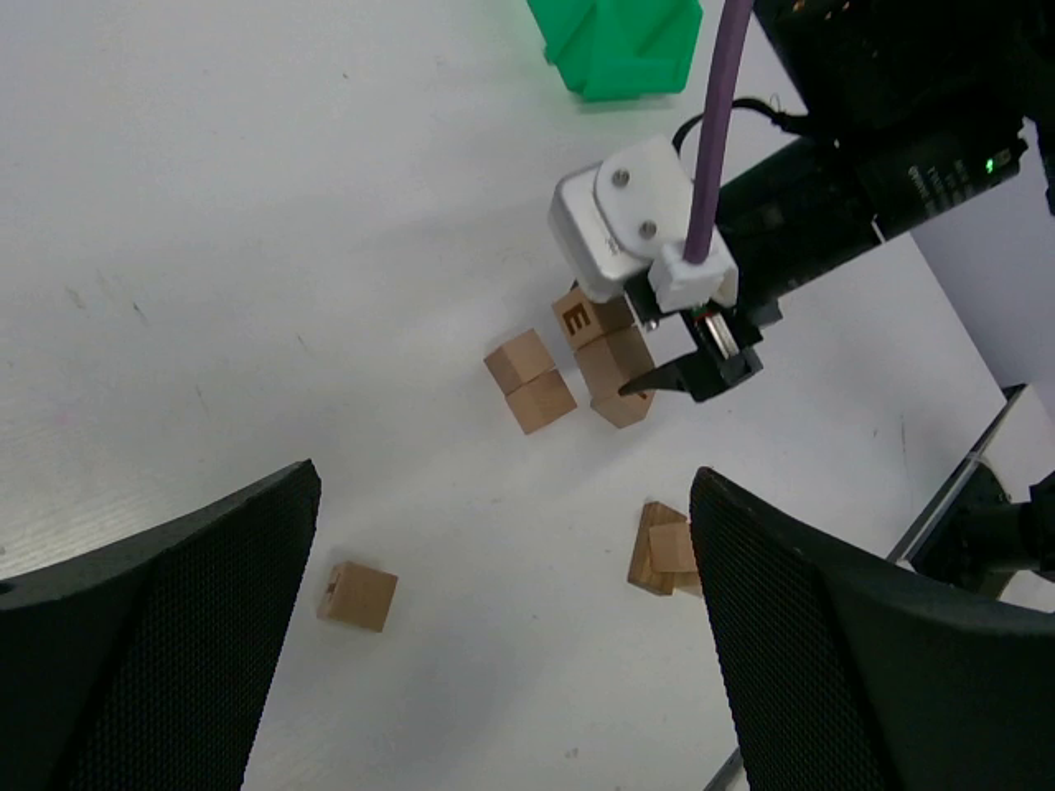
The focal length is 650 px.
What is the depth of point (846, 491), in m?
0.58
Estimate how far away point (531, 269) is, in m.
0.48
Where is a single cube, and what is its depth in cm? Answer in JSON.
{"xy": [358, 595], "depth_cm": 33.4}
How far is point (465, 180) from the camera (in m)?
0.48
